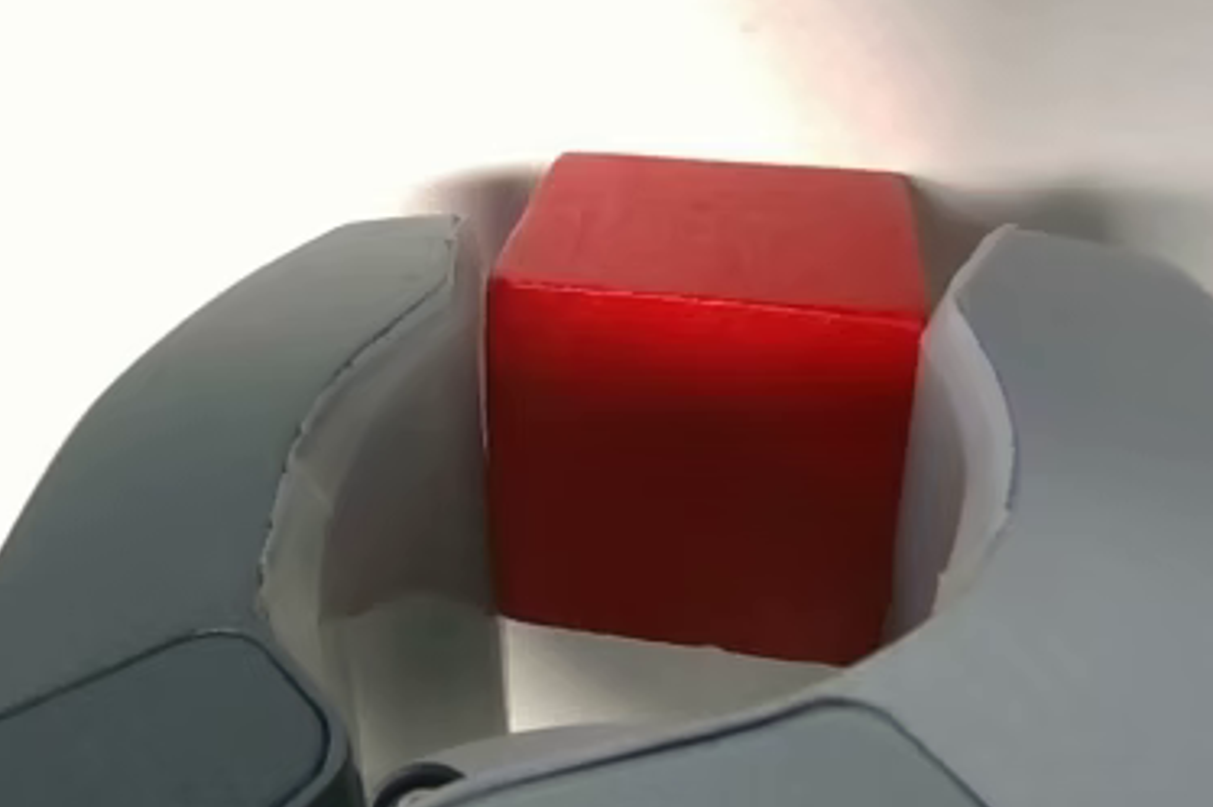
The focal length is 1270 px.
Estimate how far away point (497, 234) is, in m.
0.158
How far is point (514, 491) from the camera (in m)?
0.123
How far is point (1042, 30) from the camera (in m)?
0.133
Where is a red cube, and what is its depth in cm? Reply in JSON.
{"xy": [708, 406], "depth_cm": 11.3}
